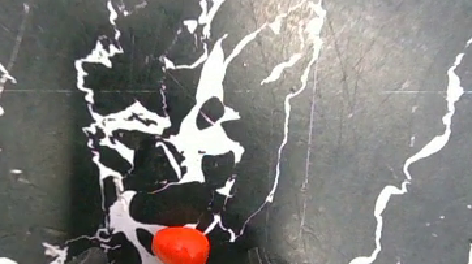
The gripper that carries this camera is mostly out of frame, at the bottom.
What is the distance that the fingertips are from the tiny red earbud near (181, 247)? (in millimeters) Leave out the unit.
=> 6
